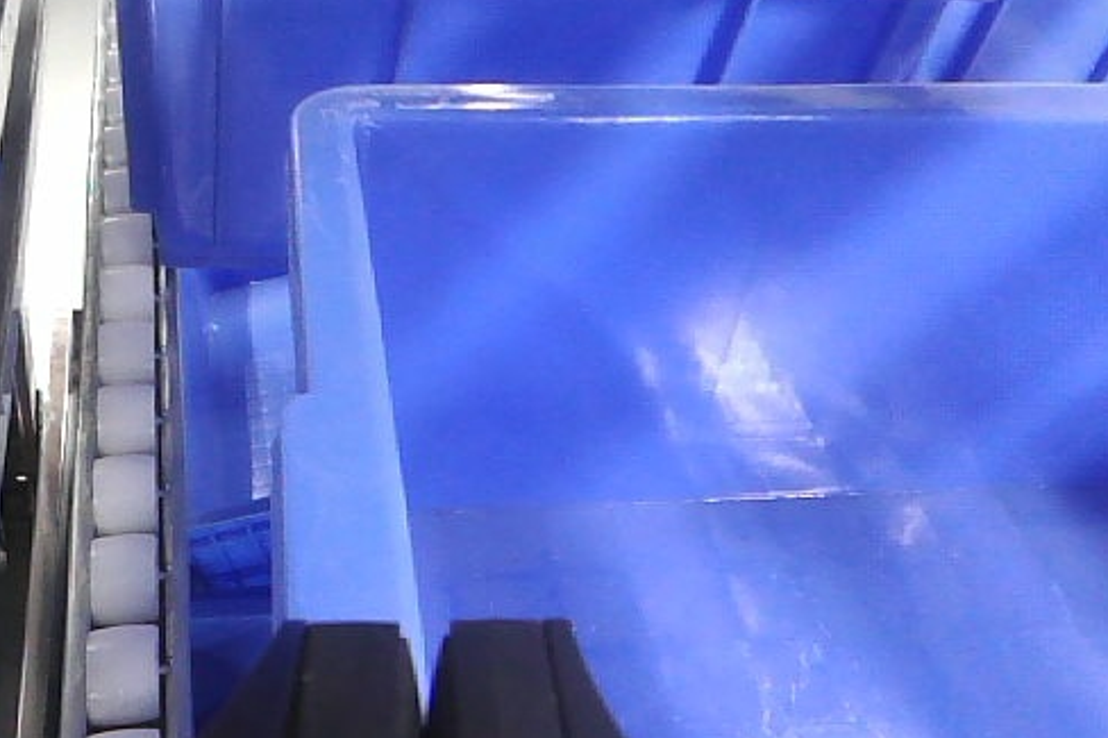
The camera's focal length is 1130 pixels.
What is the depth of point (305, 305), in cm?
24.9
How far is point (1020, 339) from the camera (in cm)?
40.1
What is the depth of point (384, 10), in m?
0.42
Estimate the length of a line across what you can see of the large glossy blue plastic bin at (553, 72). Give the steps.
Physical size ≈ 32.3 cm
Endpoints: (126, 72), (909, 72)
Size in pixels = 909 − 126 = 783 px
